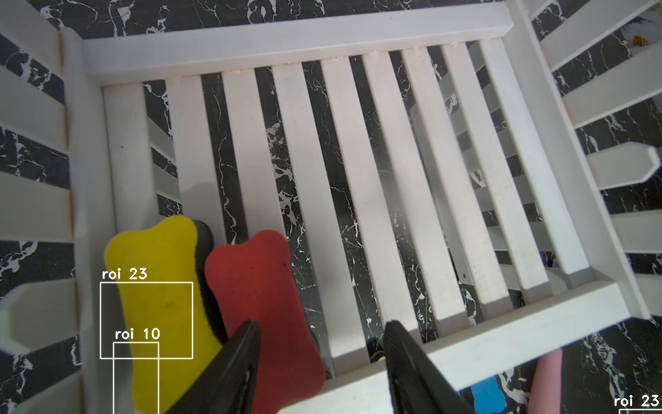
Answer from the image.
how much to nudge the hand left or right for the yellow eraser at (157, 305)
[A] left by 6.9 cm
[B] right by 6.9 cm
A
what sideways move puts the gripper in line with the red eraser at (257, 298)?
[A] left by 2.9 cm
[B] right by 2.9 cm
A
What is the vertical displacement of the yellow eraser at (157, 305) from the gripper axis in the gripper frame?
Up by 0.9 cm
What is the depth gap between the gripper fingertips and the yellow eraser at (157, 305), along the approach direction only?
0.6 cm
